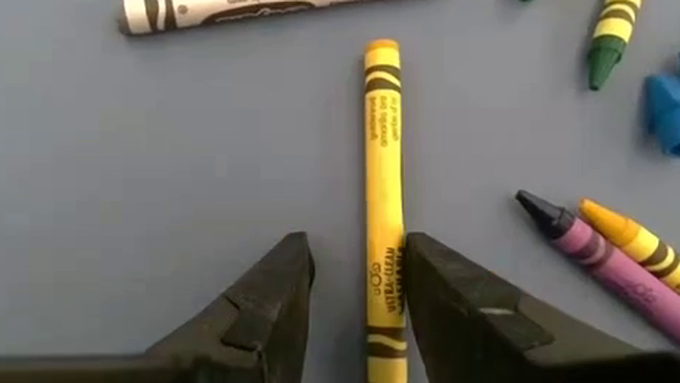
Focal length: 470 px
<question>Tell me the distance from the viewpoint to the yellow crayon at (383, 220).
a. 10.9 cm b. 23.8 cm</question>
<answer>a.</answer>
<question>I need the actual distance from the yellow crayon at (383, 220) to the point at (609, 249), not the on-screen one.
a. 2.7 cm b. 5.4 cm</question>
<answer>b.</answer>
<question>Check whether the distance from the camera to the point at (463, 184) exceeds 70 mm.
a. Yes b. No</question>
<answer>a.</answer>
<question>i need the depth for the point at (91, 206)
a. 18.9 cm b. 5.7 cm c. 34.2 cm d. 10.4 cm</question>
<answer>d.</answer>
